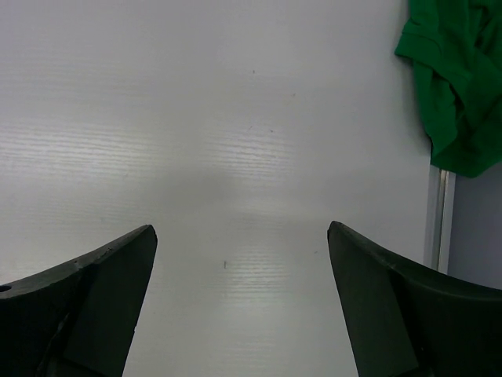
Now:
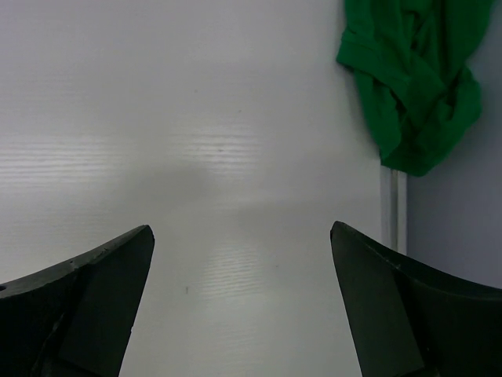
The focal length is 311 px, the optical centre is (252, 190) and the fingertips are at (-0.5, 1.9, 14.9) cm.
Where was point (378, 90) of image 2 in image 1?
[436, 84]
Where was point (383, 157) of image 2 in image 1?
[434, 155]
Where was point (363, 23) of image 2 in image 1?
[427, 15]
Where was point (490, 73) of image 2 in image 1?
out of view
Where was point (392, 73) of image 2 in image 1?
[453, 68]
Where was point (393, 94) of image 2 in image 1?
[452, 89]
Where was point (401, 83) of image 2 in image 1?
[461, 79]
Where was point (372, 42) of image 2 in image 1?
[436, 35]
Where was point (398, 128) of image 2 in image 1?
[455, 124]
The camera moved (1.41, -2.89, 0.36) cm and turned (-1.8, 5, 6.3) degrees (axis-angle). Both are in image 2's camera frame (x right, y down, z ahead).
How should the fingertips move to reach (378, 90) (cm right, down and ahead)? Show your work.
Same point in image 1: (436, 84)
Lens distortion: small
Corrected for the turn = (436, 84) rotated by (1.8, -5, -6.3) degrees = (390, 60)
Disparity in y = 60 - 90 = -30 px
Pixels from centre = 60 - 190 = -130 px
Depth = (focal length × move down - pixels from centre × move ahead) / disparity = (311 × (-2.89) - (-130) × 0.36) / (-30) = (-898.79 - (-46.8)) / (-30) = -851.99 / (-30) = 28.4 cm
Right of the camera = (x - centre x) × depth / focal length = (378 - 252) × 28.4 / 311 = 11.5 cm
Down from the camera = (y - centre y) × depth / focal length = (90 - 190) × 28.4 / 311 = -9.1 cm
From the fingertips = (right, down, depth) - fingertips = (11.5, -9.1, 28.4) - (-0.5, 1.9, 14.9) = (12.0, -11.0, 13.5) cm
Is that point where the fingertips would close? no
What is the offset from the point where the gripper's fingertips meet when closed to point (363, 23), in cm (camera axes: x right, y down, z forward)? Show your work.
Same point in image 1: (427, 15)
Lens distortion: small
Corrected for the turn = (427, 15) rotated by (1.8, -5, -6.3) degrees = (376, -7)
Disparity in y = -7 - 23 = -30 px
Pixels from centre = -7 - 190 = -197 px
Depth = (focal length × move down - pixels from centre × move ahead) / disparity = (311 × (-2.89) - (-197) × 0.36) / (-30) = (-898.79 - (-70.92)) / (-30) = -827.87 / (-30) = 27.6 cm
Right of the camera ≈ 10.0 cm
Down from the camera ≈ -15.0 cm
From the fingertips = (right, down, depth) - fingertips = (10.0, -15.0, 27.6) - (-0.5, 1.9, 14.9) = (10.5, -16.9, 12.7) cm
Is that point where the fingertips would close? no
